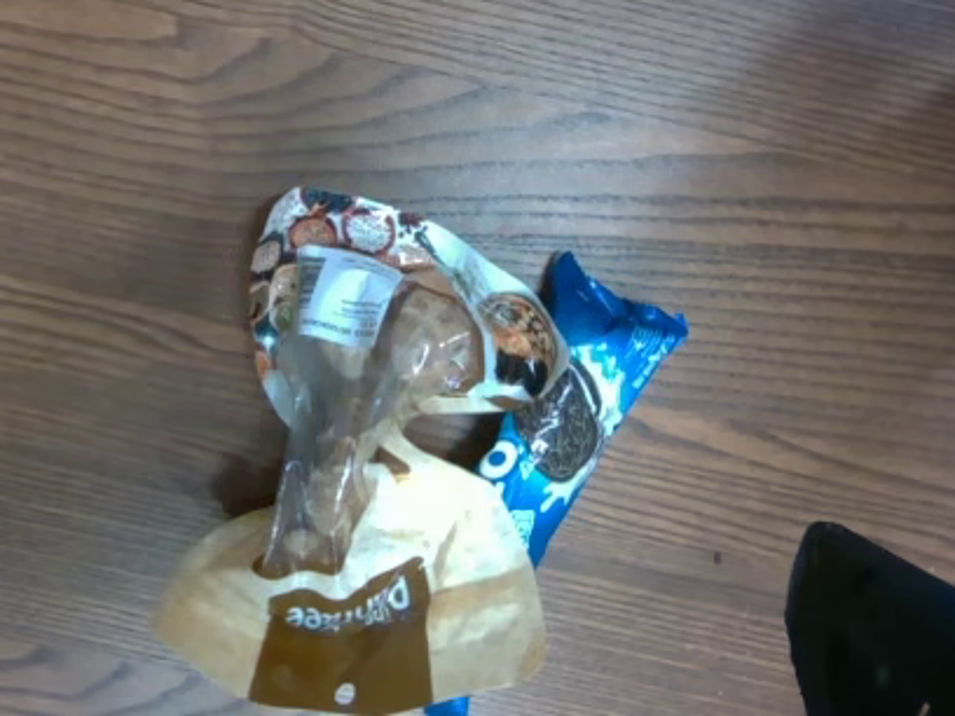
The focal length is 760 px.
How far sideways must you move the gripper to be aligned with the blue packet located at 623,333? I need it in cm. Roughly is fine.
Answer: right: 10 cm
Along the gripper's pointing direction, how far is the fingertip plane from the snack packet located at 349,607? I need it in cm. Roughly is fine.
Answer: 14 cm
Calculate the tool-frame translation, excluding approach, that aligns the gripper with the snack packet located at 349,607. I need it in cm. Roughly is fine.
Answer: left: 1 cm, down: 16 cm
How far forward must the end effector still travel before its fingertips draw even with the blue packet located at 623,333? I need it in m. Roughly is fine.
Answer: 0.19 m
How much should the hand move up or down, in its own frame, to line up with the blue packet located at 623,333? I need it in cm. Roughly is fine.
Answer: down: 7 cm
